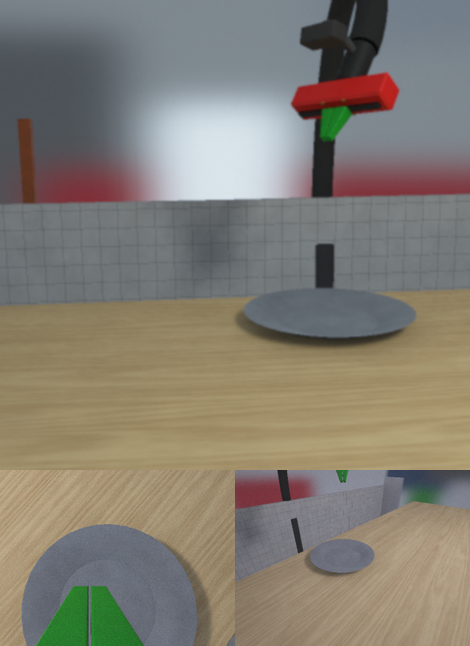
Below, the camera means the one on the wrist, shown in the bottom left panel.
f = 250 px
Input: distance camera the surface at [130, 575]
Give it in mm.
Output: 382 mm
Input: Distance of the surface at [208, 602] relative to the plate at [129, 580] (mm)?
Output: 115 mm
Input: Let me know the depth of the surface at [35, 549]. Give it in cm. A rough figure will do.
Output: 39 cm
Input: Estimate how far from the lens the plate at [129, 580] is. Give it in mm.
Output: 381 mm
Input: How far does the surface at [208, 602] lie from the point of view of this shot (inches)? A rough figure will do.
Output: 15 in
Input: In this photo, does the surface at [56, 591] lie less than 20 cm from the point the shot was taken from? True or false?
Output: False
